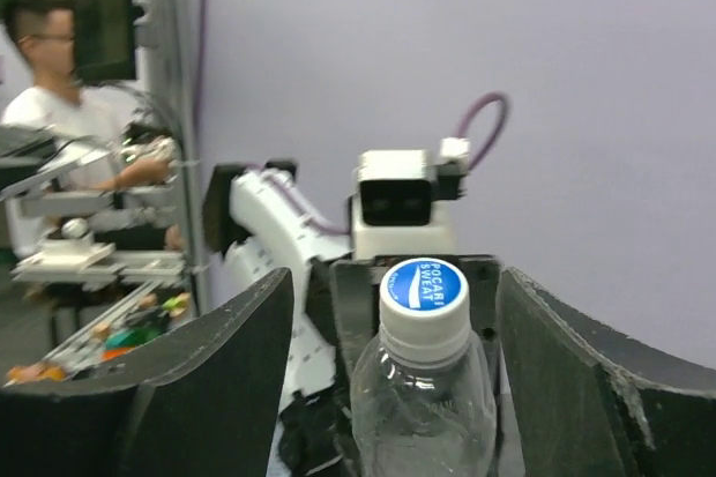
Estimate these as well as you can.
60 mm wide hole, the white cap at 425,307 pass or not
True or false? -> True.
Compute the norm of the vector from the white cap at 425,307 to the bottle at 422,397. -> Roughly 33 mm.
